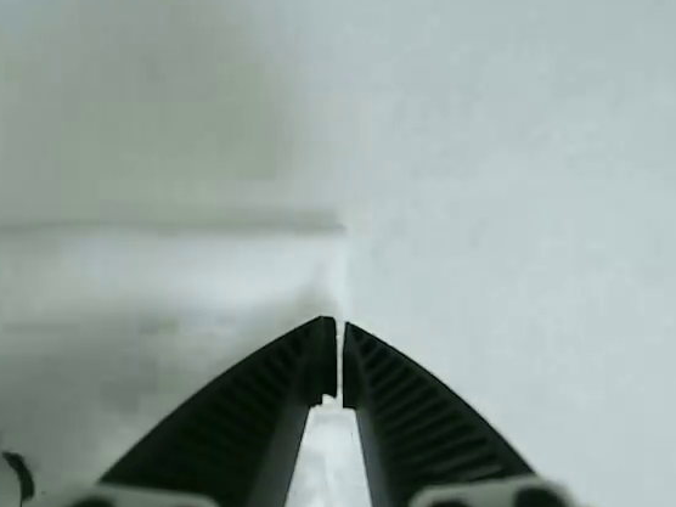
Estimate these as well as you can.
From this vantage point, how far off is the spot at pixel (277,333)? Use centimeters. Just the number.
18.3
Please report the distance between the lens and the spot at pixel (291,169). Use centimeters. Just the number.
18.0
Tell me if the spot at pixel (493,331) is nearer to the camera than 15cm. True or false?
false
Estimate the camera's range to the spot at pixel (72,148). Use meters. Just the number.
0.174
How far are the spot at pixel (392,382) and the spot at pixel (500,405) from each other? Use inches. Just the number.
3.8
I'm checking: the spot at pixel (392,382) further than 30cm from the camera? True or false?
false
